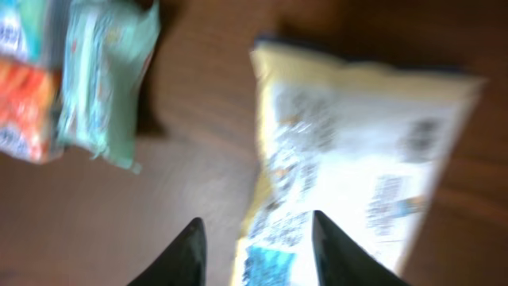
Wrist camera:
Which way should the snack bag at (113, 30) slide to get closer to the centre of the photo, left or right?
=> right
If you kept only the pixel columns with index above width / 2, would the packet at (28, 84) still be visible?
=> no
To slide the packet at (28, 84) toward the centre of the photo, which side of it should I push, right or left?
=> left
